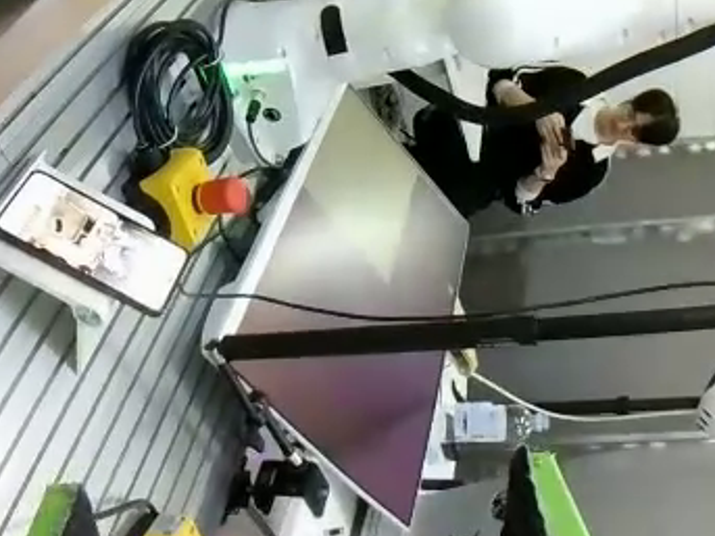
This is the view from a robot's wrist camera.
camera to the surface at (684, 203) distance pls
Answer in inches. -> 135.6in
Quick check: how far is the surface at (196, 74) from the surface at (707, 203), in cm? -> 319.8cm
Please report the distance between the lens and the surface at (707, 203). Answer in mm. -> 3401mm
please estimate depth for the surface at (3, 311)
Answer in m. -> 0.543m
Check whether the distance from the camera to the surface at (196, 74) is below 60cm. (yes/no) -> No
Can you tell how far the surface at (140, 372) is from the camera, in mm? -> 709mm
